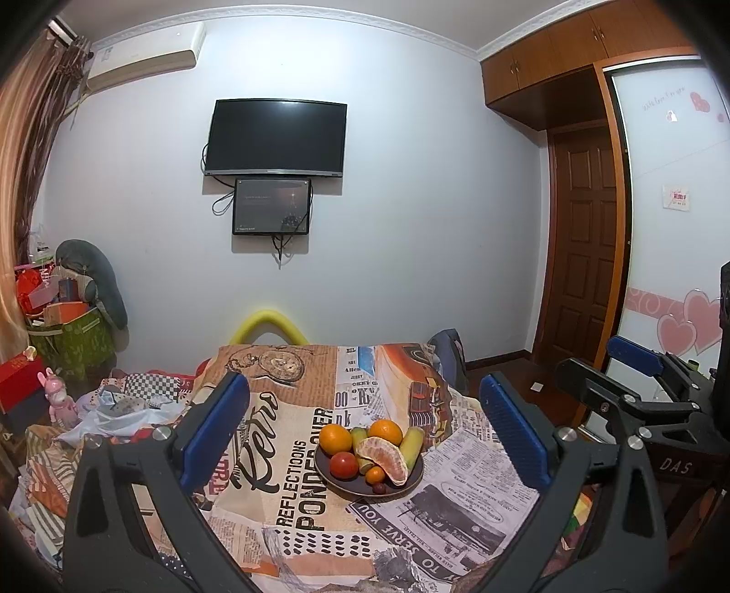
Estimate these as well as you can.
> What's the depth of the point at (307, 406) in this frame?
about 0.61 m
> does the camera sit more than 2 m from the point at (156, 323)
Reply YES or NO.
NO
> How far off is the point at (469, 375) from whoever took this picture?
about 1.92 m
